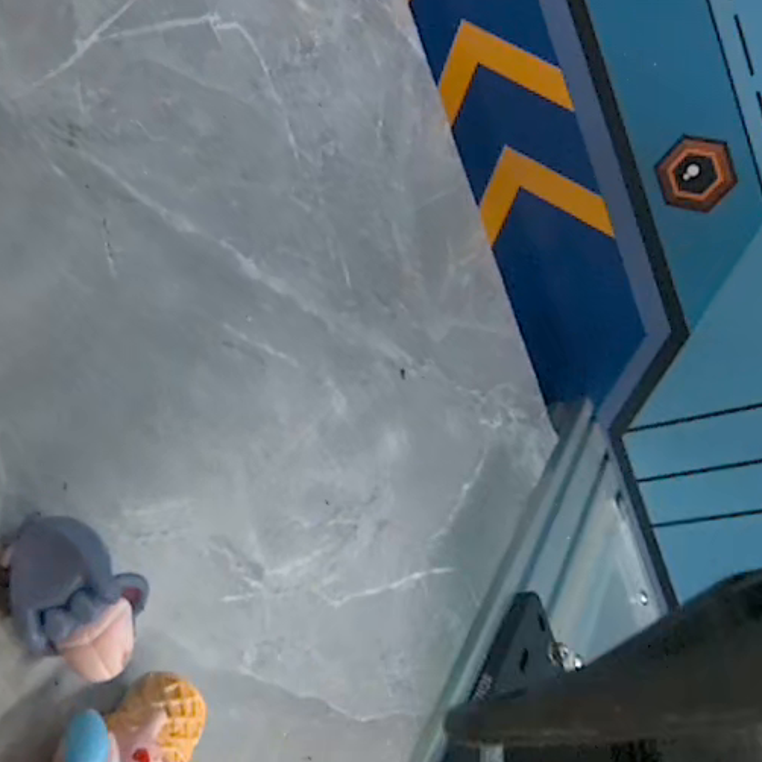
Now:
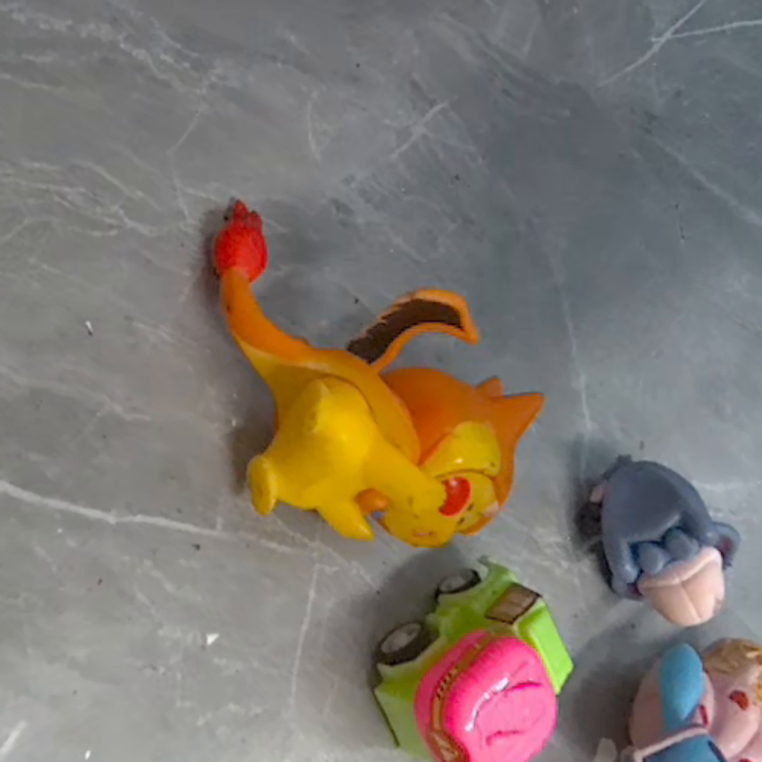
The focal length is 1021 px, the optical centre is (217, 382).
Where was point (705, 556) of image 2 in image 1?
[112, 611]
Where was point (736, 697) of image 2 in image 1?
[139, 755]
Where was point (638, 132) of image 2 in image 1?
[60, 145]
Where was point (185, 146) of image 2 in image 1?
out of view
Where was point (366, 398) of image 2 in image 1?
out of view
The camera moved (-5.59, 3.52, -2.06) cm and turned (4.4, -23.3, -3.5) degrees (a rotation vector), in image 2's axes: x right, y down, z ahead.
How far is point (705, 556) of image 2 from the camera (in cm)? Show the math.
In image 1: (112, 611)
Lens distortion: small, but non-square pixels can throw off triangulation
Depth by eye ≈ 28.1 cm
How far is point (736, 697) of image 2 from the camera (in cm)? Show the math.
In image 1: (139, 755)
Lens distortion: small, but non-square pixels can throw off triangulation
Depth by eye ≈ 26.3 cm
